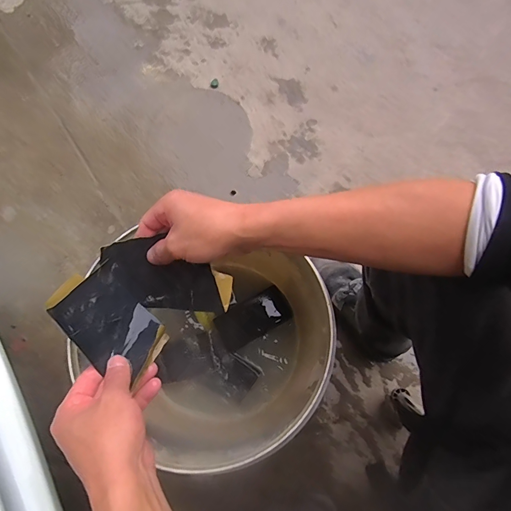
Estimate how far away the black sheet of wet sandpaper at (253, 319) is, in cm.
66.8
